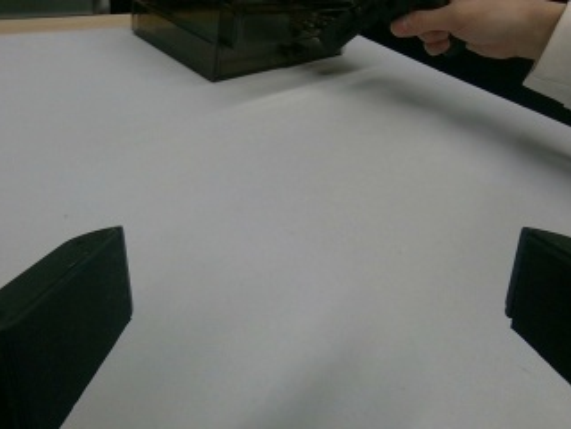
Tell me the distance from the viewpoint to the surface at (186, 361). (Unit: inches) ~6.4 in
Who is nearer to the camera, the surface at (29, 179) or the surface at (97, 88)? The surface at (29, 179)
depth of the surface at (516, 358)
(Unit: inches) ~8.0 in
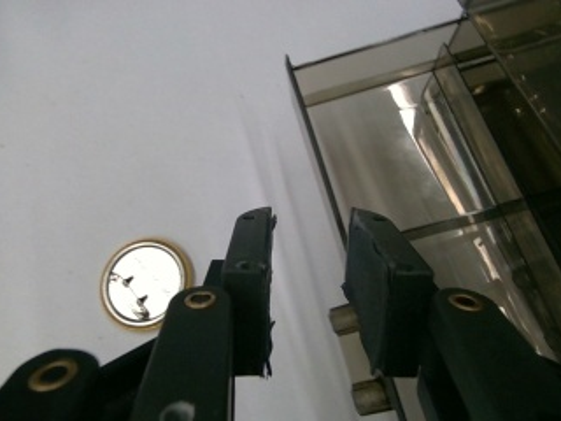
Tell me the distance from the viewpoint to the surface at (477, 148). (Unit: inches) ~7.1 in
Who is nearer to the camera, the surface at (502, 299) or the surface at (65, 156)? The surface at (502, 299)
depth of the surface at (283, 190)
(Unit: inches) ~7.7 in
